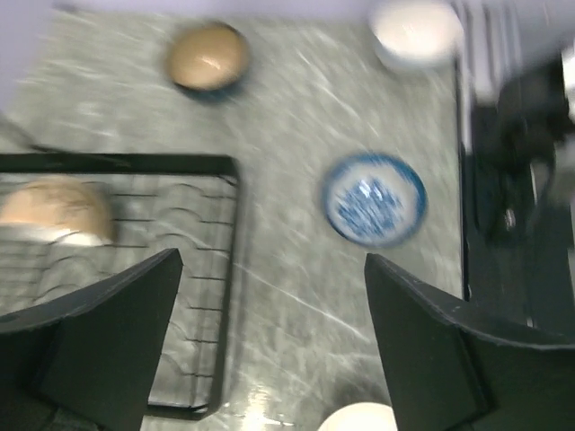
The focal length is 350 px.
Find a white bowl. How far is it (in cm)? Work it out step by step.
Position in the image: (415, 27)
Endpoints: (374, 40), (461, 27)
Size in pixels = √((461 − 374)² + (40 − 27)²) = 88 px
True size ≈ 12.0 cm
Depth = focal length × true size ÷ size in pixels = 350 × 12.0 ÷ 88 = 47.7 cm
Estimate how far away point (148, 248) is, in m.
0.458
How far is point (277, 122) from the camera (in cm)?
51.9
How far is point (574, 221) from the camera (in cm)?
43.3
